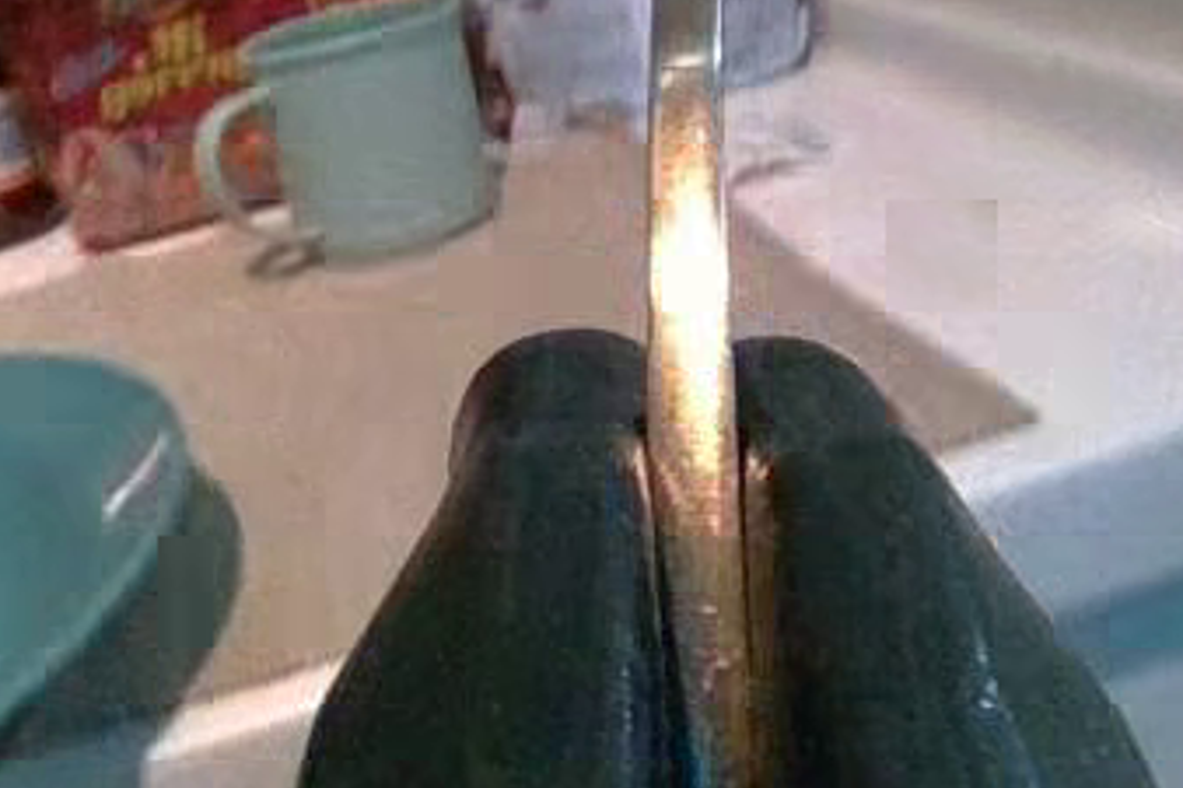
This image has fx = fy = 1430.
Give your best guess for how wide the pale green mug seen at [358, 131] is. 9.8 cm
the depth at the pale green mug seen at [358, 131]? 47.9 cm
